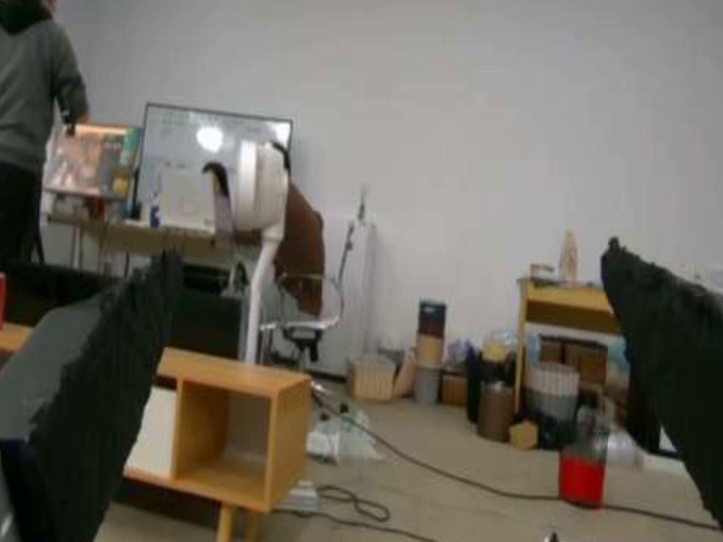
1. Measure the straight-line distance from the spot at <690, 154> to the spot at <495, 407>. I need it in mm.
About 2236 millimetres
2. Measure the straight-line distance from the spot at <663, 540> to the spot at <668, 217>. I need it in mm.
About 2501 millimetres
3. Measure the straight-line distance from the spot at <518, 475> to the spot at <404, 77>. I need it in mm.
About 2769 millimetres
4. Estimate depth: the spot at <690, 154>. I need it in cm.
About 391.3 centimetres
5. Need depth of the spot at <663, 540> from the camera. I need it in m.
About 1.974 metres
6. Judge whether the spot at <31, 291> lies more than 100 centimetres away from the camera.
Yes
